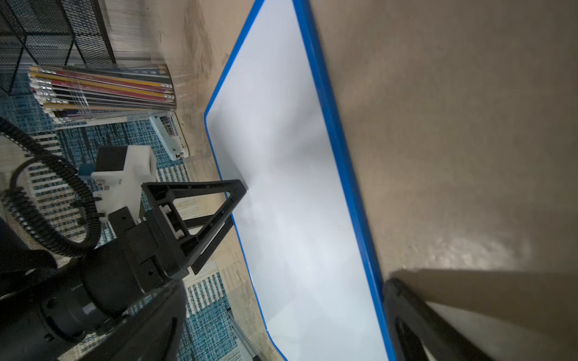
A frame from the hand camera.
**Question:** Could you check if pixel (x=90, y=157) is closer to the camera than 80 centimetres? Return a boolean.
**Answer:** true

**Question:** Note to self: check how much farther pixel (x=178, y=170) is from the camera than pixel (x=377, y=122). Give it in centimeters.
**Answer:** Roughly 53.1 centimetres.

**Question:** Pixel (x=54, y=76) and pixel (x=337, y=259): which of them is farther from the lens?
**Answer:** That would be pixel (x=54, y=76).

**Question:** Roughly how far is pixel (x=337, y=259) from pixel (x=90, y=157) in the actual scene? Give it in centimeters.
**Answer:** 67.4 centimetres or so.

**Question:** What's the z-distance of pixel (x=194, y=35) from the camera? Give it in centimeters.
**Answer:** Depth: 22.6 centimetres.

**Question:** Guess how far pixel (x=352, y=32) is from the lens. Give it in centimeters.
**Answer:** Estimated at 8.1 centimetres.

